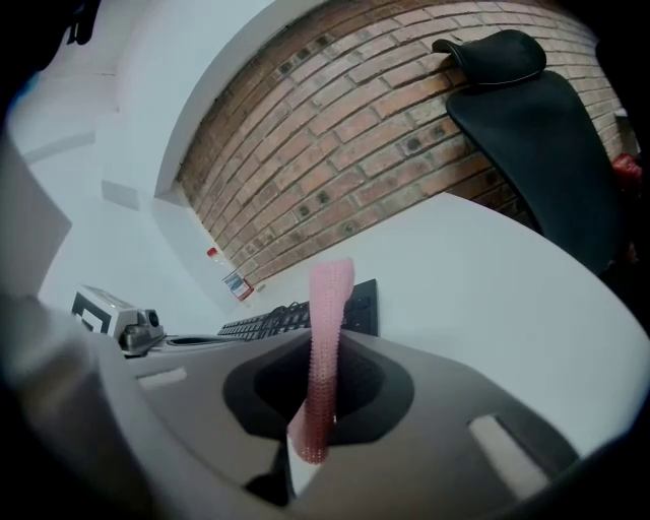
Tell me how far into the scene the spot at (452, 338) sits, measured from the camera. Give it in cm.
Approximately 9.5 cm.
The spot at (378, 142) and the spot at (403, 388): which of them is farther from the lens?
The spot at (378, 142), I'd say.
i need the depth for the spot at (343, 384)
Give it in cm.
That's 7.6 cm.
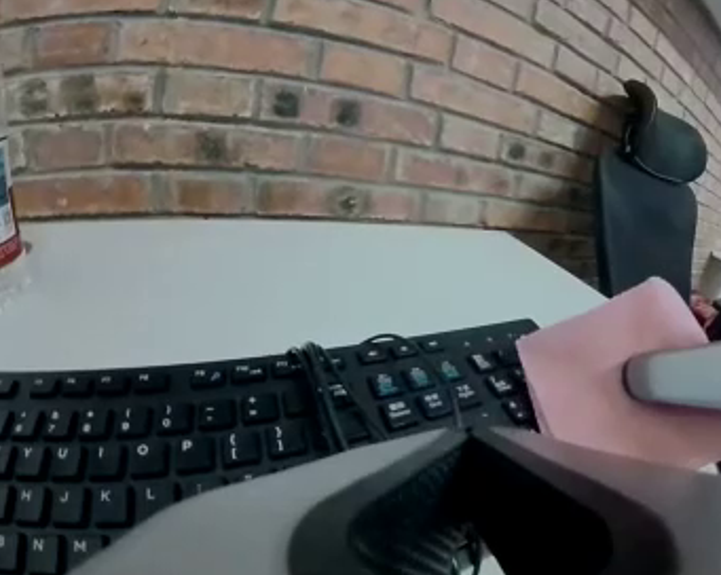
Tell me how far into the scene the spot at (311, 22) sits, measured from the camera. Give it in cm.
Approximately 32.9 cm.
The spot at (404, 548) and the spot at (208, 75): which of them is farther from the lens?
The spot at (208, 75), I'd say.
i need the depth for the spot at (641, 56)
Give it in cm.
That's 40.4 cm.
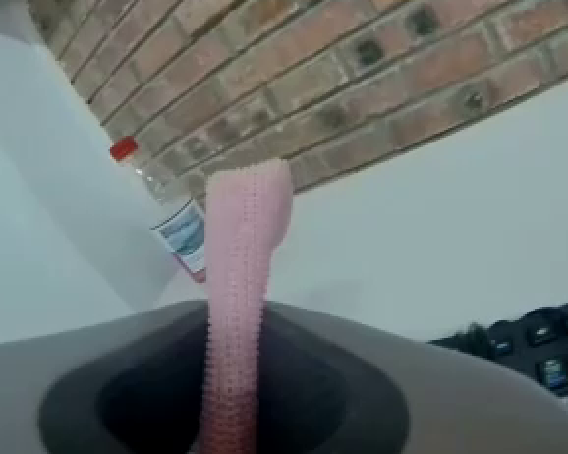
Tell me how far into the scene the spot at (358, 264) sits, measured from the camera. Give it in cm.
Approximately 30.0 cm.
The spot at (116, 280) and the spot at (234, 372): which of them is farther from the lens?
The spot at (116, 280), I'd say.
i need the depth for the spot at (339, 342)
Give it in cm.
That's 7.8 cm.
